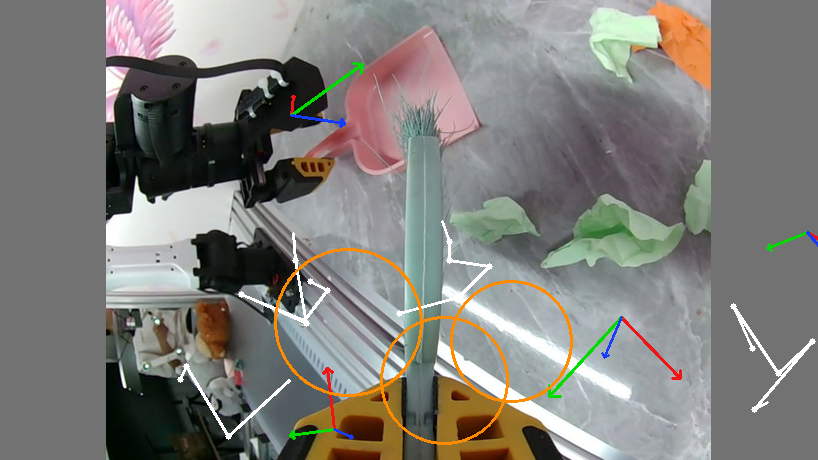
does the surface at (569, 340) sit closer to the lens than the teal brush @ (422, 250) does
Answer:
no
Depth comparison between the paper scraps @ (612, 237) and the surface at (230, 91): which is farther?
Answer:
surface at (230, 91)
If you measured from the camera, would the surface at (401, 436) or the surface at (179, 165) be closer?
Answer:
surface at (401, 436)
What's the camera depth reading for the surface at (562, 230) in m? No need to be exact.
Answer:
0.22
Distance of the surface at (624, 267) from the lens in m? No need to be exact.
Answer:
0.18
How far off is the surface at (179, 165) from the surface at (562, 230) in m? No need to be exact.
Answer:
0.31
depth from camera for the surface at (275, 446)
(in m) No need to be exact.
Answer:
0.56
